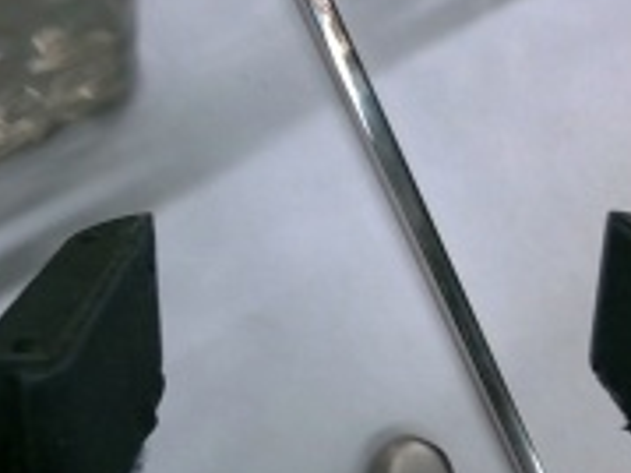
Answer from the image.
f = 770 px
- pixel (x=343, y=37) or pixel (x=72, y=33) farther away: pixel (x=343, y=37)
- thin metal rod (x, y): (x=435, y=266)
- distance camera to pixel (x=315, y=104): 0.18 m
